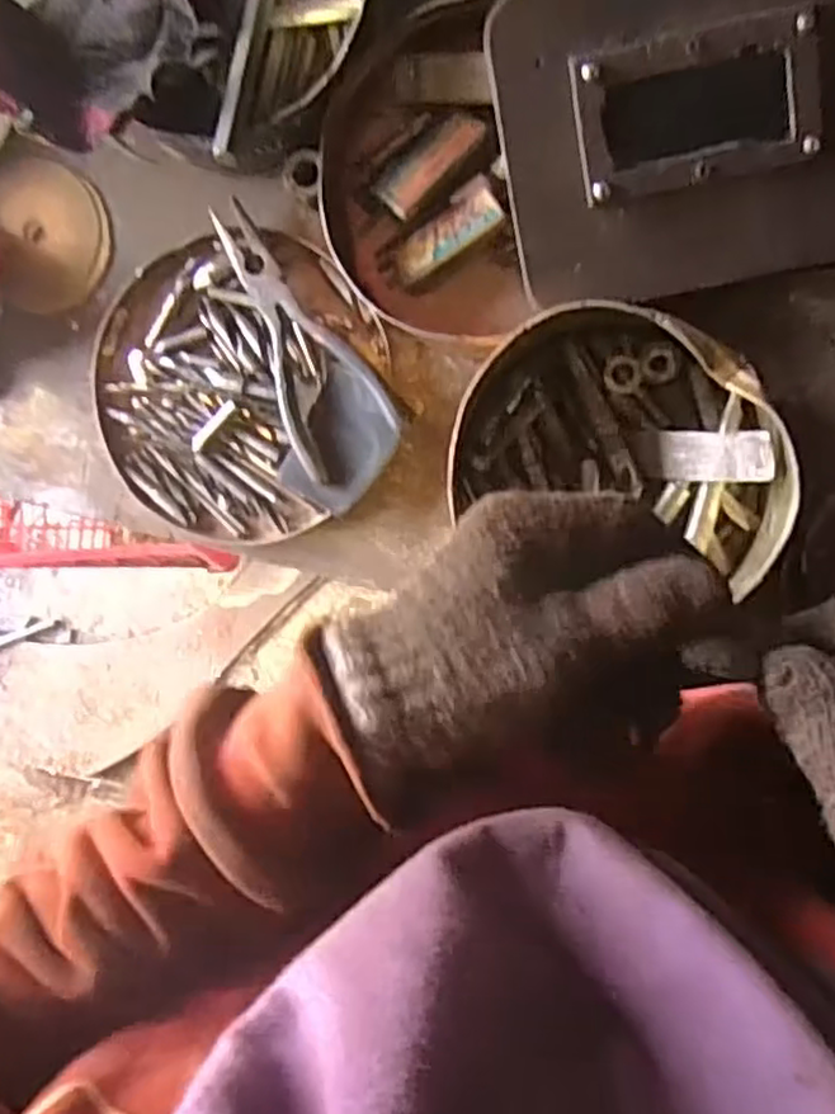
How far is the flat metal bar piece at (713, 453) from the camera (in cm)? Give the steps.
Edges: (636, 456), (775, 456)
Real size ≈ 8.3 cm
Apparent size = 775 - 636 = 139 px
Focal length ≈ 830 px
Depth = focal length × real size / apparent size = 830 × 8.3 / 139 = 49.6 cm
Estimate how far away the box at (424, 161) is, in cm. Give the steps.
Edges: (385, 208), (481, 119)
Real size ≈ 8.2 cm
Apparent size = √((481 - 385)² + (208 - 119)²) = 131 px
Depth = focal length × real size / apparent size = 830 × 8.2 / 131 = 52.0 cm
